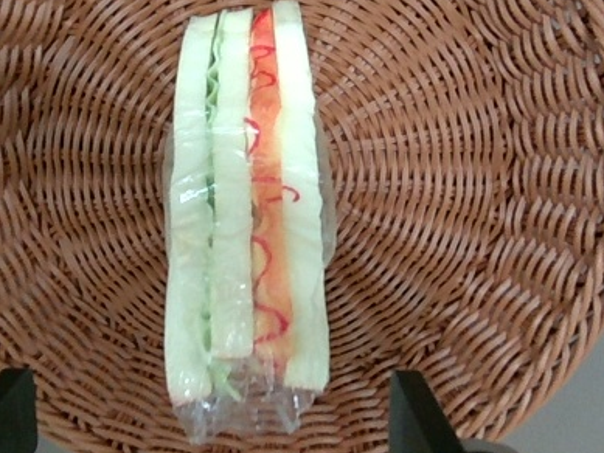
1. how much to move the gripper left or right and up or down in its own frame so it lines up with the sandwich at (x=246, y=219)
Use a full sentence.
Move the gripper 0.007 meters to the right and 0.037 meters up.
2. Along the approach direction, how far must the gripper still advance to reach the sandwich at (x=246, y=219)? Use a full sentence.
The axial distance from the jaws to the sandwich at (x=246, y=219) is 0.035 meters.
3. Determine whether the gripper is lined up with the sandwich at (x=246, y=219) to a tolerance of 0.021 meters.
no
